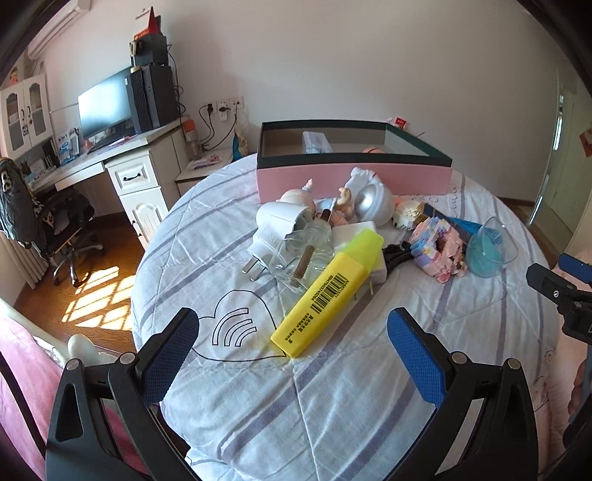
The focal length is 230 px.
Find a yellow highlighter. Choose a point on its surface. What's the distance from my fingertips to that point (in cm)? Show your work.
Where the fingertips would meet: pixel (290, 303), depth ≈ 13.1 cm
Yellow highlighter: pixel (346, 273), depth ≈ 14.3 cm
Ahead = object depth − fingertip depth = 14.3 − 13.1 = 1.2 cm
Right of the fingertips ≈ 3.6 cm
Down from the fingertips ≈ -1.6 cm
Total distance = √(ahead² + right² + down²) = √(1.2² + 3.6² + (-1.6)²) = 4.1 cm
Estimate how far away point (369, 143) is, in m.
0.459
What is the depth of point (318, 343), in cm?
13.7
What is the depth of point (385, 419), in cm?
9.2
